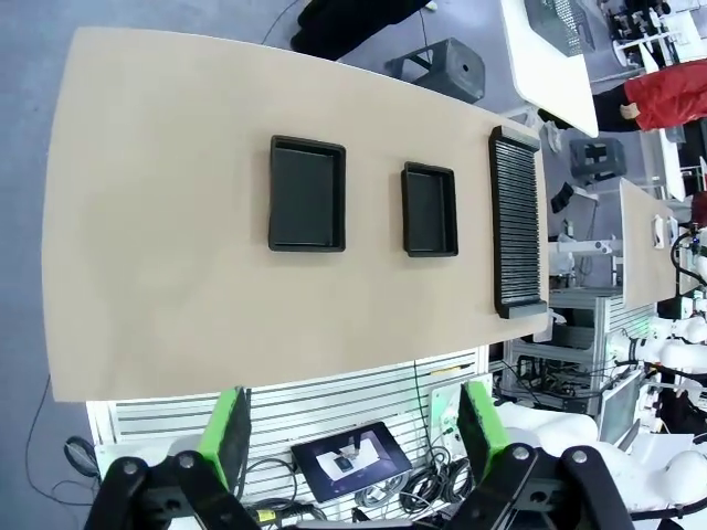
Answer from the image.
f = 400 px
How far does the spot at pixel (618, 389) lie from the point of view of this shot?
A. 0.95 metres
B. 1.55 metres
B
Is it the case that the spot at pixel (21, 183) is closer to the camera than the spot at pixel (314, 277)?
A. No
B. Yes
A
Camera distance of the spot at pixel (656, 180)?
A. 6.01 metres
B. 3.85 metres
B
Along the optical axis, what's the offset from the spot at pixel (375, 388) to the spot at pixel (631, 191)?
A. 0.57 metres
B. 0.27 metres
C. 2.64 metres
D. 1.23 metres
A
What's the depth of the spot at pixel (202, 415) in this frame?
A. 1.50 metres
B. 3.16 metres
C. 0.71 metres
C
